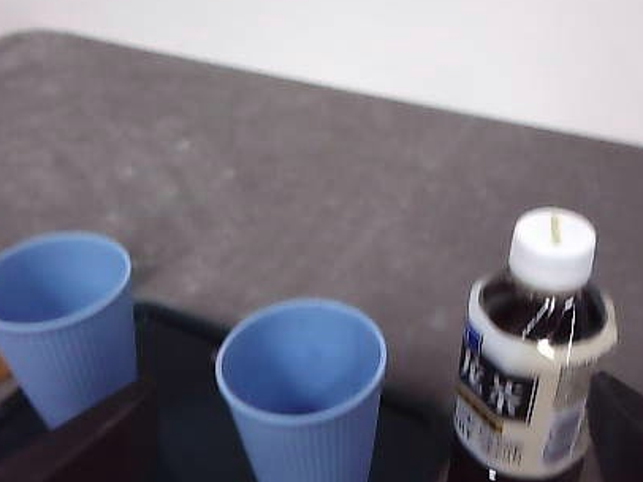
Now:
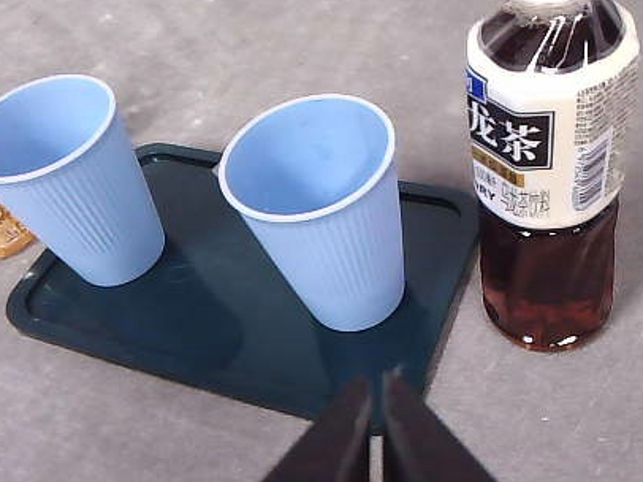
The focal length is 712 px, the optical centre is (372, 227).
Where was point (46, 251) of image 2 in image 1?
[18, 391]
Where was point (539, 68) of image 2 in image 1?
[530, 337]
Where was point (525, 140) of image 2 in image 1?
[508, 396]
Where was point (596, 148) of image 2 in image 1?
[570, 415]
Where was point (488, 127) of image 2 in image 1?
[477, 375]
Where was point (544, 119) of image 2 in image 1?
[528, 384]
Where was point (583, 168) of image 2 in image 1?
[557, 432]
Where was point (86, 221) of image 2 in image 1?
[72, 376]
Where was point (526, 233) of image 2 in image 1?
[496, 477]
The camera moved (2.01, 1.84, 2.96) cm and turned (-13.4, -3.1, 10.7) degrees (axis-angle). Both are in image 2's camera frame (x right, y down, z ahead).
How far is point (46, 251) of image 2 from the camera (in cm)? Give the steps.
Match in image 1: (18, 391)
Lens distortion: small
Without the rotation = (18, 391) rotated by (13.4, 3.1, -10.7) degrees = (95, 276)
Disparity in x = 95 - 46 = 49 px
Pixels from centre = 95 - 372 = -277 px
Depth = (focal length * move right - pixels from centre * move ahead) / disparity = (712 * 2.01 - (-277) * 2.96) / 49 = (1431.12 - (-819.92)) / 49 = 2251.04 / 49 = 45.9 cm
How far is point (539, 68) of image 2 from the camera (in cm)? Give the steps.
Match in image 1: (530, 337)
Lens distortion: small
Without the rotation = (530, 337) rotated by (13.4, 3.1, -10.7) degrees = (573, 136)
Disparity in y = 136 - 68 = 68 px
Pixels from centre = 136 - 227 = -91 px
Depth = (focal length * move down - pixels from centre * move ahead) / disparity = (712 * 1.84 - (-91) * 2.96) / 68 = (1310.08 - (-269.36)) / 68 = 1579.44 / 68 = 23.2 cm
